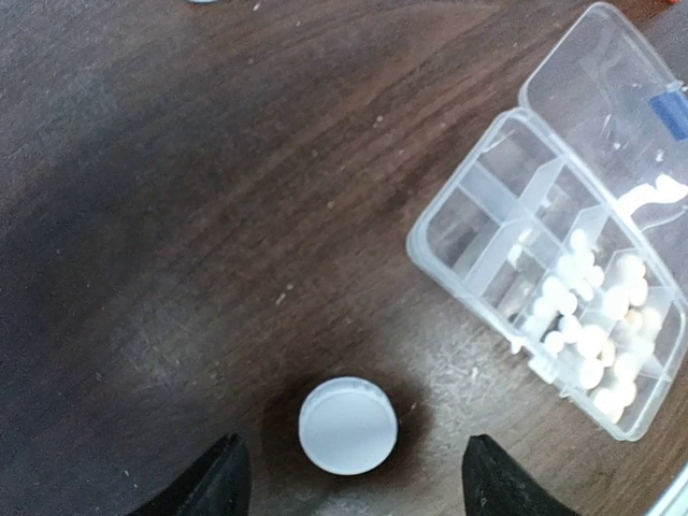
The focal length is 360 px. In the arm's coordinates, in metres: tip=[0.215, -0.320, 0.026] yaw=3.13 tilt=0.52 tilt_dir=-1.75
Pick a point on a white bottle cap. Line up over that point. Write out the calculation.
White bottle cap: pixel (347, 419)
Where the gripper would land: (355, 446)
Gap right in the picture: about -0.003 m
Gap up in the picture: about 0.008 m
Picture right, in the arm's axes = (cos(yaw), sin(yaw)) = (cos(3.13), sin(3.13)) = (-1.000, 0.012)
Picture up, in the arm's axes = (-sin(yaw), cos(yaw)) = (-0.012, -1.000)
Move = gap right * picture right + gap up * picture up = -0.003 * (-1.000, 0.012) + 0.008 * (-0.012, -1.000) = (0.003, -0.008) m
New position = tip + move = (0.215, -0.320) + (0.003, -0.008) = (0.218, -0.328) m
Length of the move = sqrt(0.003^2 + (-0.008)^2) = 0.009 m
Already lined up (within 0.02 m)? 0.009 < 0.02, so yes
